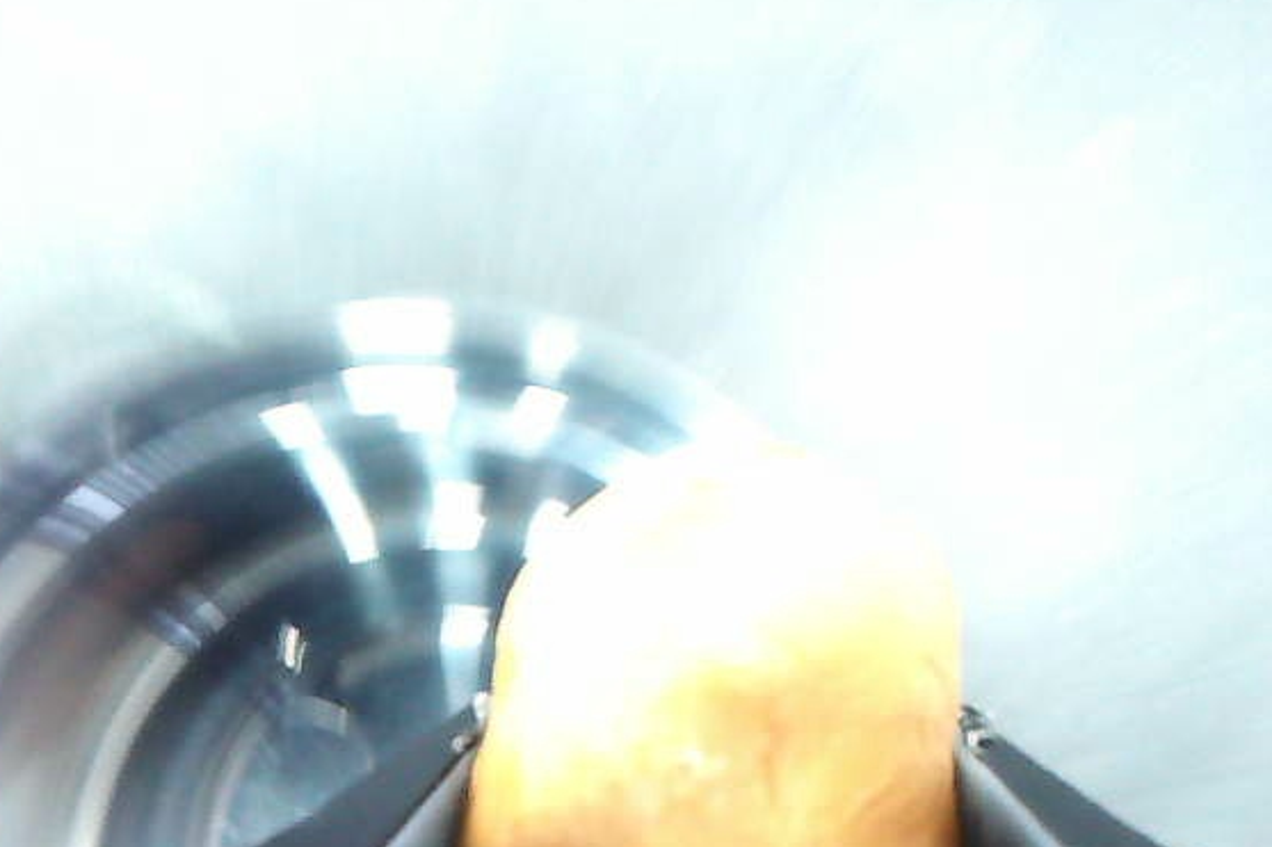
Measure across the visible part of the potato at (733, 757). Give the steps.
True size ≈ 5.1 cm
Edge pixels: (478, 757), (955, 757)
Size in pixels = 955 - 478 = 477 px
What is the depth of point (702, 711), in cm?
9.2
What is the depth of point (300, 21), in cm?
43.5
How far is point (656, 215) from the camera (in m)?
0.434
